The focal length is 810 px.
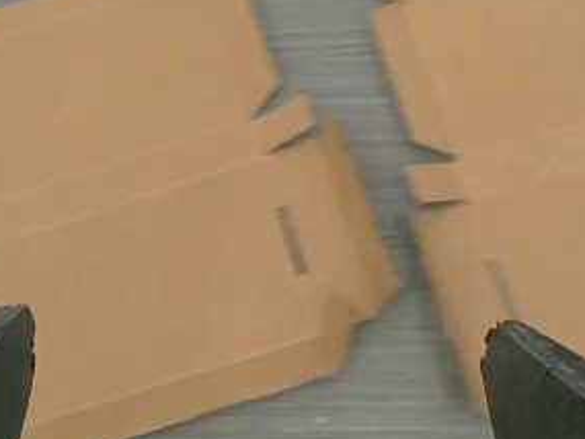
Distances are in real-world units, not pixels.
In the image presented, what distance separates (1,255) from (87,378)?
0.103m

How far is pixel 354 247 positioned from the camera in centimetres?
48.1

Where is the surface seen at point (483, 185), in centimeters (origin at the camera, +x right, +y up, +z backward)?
(11.4, 2.0, -48.5)

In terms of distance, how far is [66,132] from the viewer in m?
0.537

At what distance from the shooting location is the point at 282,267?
0.482 m

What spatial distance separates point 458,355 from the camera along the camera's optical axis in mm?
450

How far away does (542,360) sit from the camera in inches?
4.78

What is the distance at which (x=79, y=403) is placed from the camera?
18.25 inches

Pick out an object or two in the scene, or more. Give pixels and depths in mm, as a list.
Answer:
- paper box (134, 208): 509 mm

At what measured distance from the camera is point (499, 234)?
47.2cm

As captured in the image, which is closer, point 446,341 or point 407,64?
point 446,341

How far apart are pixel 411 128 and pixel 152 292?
0.622ft

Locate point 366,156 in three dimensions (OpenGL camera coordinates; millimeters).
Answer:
(46, 39, -504)

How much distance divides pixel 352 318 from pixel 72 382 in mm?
168

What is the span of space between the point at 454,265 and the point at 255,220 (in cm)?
12.3

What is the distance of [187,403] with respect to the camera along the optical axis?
456 mm

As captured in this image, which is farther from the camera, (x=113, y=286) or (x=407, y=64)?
(x=407, y=64)

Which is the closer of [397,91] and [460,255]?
[460,255]
